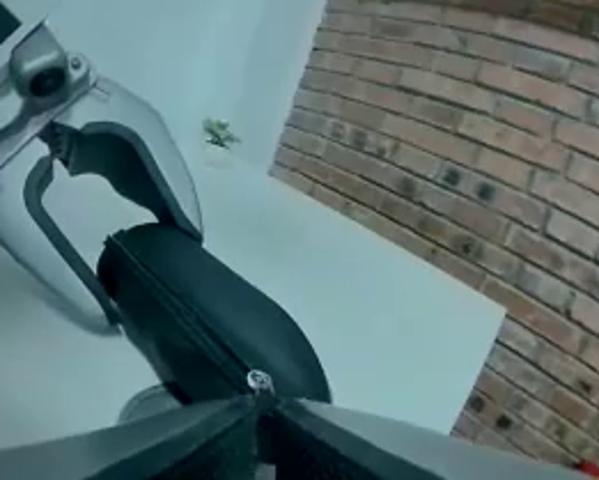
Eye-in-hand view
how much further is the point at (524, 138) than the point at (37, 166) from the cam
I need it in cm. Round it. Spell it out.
forty-nine centimetres
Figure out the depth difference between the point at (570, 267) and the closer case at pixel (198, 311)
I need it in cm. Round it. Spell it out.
forty-five centimetres
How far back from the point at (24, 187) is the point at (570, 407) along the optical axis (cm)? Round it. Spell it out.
forty-four centimetres
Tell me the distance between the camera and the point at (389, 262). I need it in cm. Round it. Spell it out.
fifty-two centimetres
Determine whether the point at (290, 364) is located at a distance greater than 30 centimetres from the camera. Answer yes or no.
no
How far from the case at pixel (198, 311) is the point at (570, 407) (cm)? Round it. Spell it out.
eighty-one centimetres
